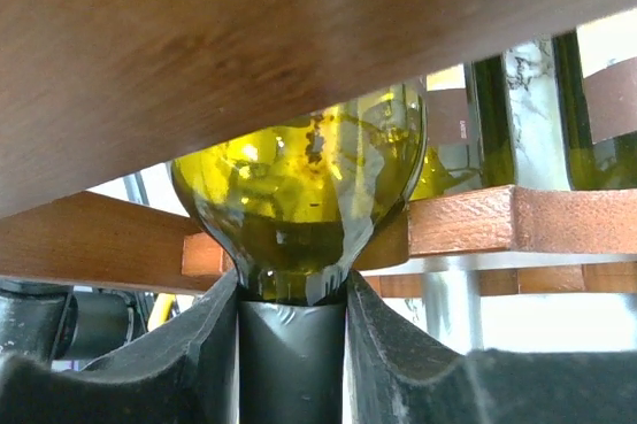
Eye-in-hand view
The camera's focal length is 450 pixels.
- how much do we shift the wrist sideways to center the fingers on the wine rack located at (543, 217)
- right: 5.8 centimetres
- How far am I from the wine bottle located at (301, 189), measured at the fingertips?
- 5.6 centimetres
